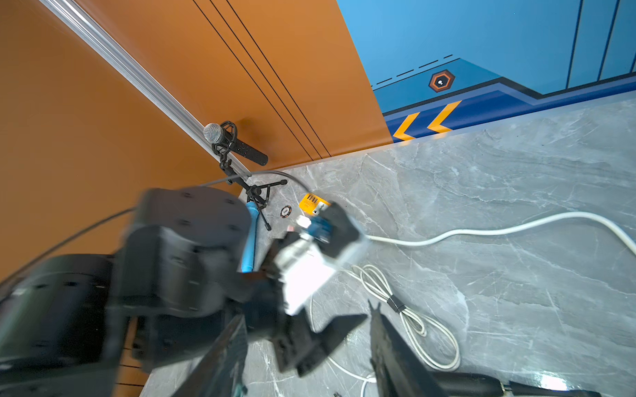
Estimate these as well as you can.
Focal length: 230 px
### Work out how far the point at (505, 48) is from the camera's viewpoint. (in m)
0.418 m

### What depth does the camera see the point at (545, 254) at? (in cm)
34.1 cm

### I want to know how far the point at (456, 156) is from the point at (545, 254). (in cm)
22.3 cm

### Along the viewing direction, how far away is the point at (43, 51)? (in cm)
52.4 cm

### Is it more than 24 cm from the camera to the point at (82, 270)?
No

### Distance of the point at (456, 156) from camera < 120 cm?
Yes

